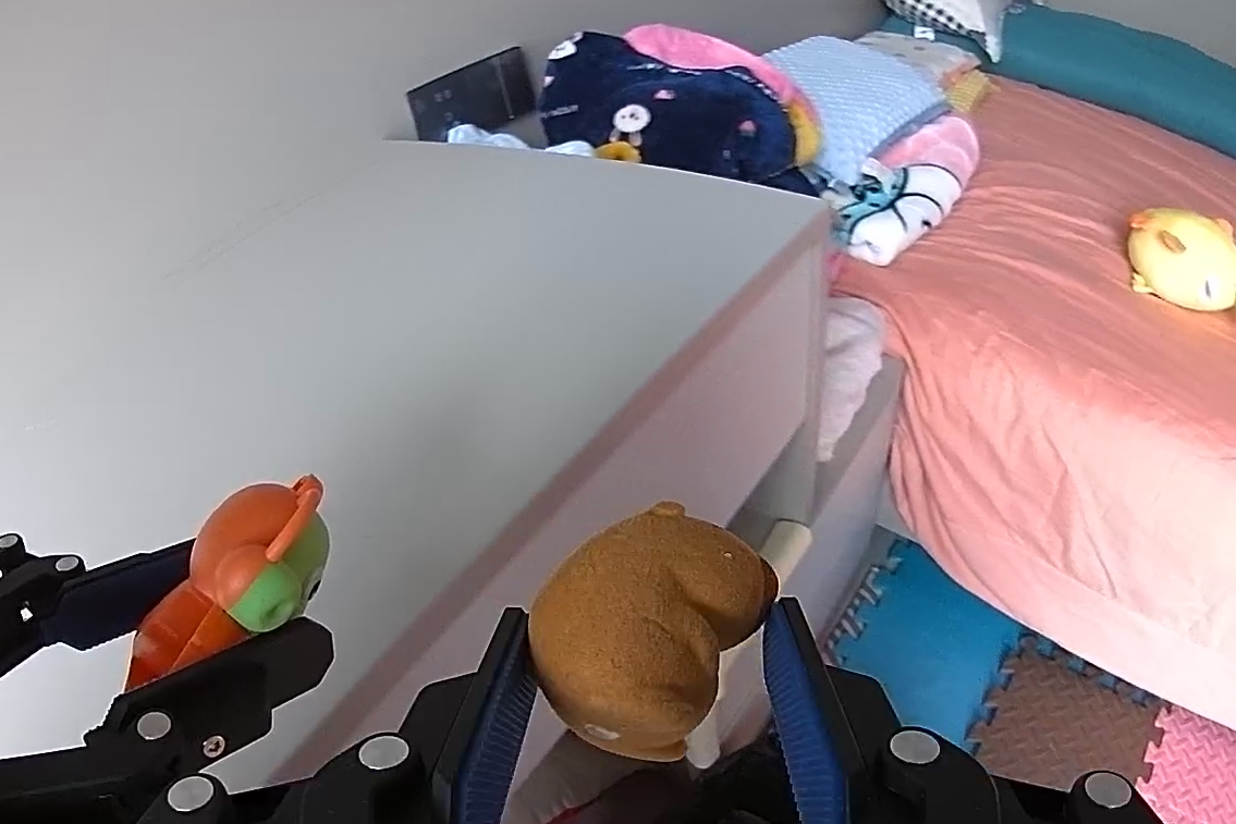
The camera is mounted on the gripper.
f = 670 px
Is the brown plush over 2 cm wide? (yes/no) Yes.
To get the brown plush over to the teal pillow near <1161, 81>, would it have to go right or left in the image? Right.
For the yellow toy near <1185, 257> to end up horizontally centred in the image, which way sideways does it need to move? Left.
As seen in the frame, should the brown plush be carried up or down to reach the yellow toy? Up.
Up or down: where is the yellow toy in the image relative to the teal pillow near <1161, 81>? Down.
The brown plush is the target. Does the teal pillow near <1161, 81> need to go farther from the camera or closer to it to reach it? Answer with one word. Closer.
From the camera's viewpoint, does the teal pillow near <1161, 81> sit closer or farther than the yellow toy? Farther.
